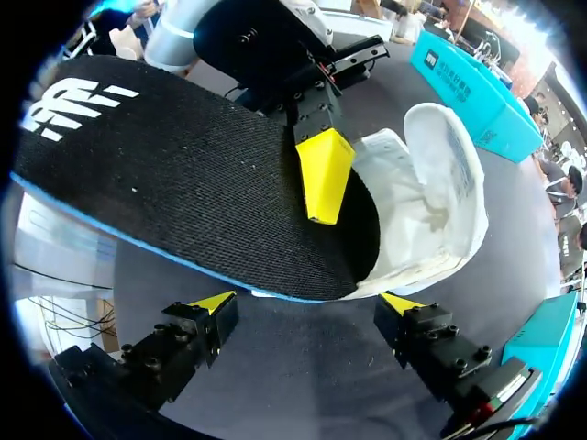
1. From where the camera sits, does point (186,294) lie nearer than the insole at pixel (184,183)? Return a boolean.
False
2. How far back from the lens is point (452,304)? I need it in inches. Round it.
Its depth is about 7 inches.
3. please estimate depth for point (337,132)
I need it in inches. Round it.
About 3 inches from the camera.
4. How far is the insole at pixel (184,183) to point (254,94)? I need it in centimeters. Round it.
About 11 centimeters apart.
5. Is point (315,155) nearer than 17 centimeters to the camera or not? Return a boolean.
True
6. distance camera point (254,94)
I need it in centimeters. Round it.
Around 11 centimeters.
